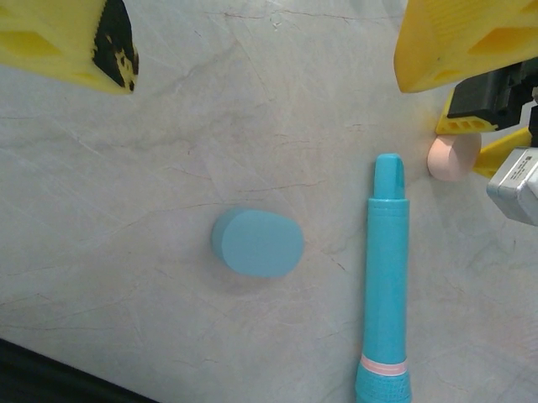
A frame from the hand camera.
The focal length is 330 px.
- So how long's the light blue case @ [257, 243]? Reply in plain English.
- It measures roughly 2.4 inches.
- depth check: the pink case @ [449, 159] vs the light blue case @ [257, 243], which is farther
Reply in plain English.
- The more distant is the pink case.
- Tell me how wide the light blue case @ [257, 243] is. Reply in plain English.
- 1.6 inches
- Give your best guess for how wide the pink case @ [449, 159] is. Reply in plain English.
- Around 1.8 inches across.
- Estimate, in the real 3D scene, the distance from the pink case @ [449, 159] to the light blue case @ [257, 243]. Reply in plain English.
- Roughly 8.0 inches.
